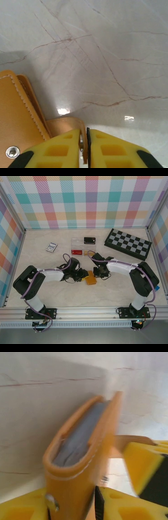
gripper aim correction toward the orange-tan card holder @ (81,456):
0.00 m right, then 0.03 m up
